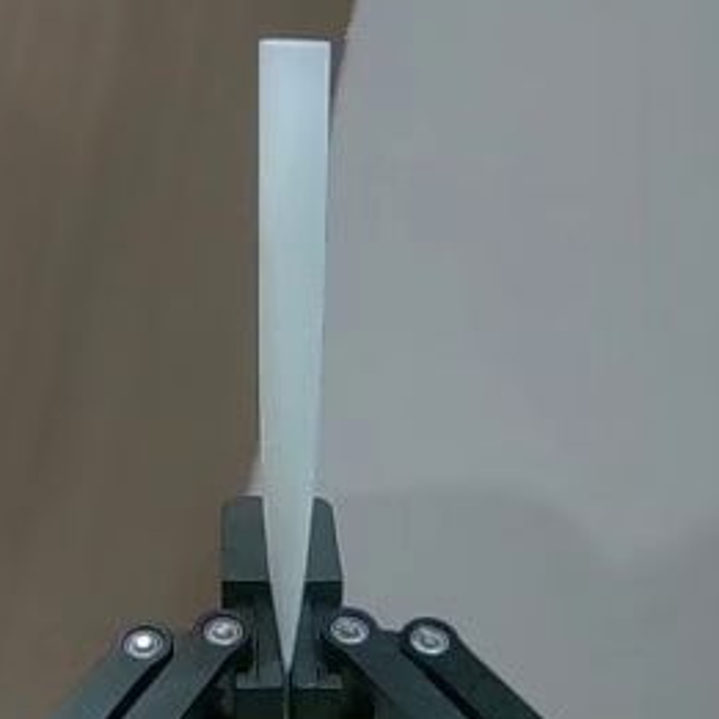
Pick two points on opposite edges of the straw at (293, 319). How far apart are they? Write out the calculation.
Real span ≈ 8.8 cm
Opposite edges: (289, 670), (297, 40)
Span in the image = √((297 - 289)² + (670 - 40)²) = 630 px
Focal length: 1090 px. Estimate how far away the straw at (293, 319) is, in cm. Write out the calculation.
Distance = focal length · real span / span in the image = 1090 · 8.8 / 630 = 15.2 cm
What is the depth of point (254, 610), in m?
0.161
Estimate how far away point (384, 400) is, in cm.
68.5
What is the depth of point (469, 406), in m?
0.655
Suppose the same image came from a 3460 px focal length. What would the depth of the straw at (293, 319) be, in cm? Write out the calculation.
Distance = focal length · real span / span in the image = 3460 · 8.8 / 630 = 48.3 cm
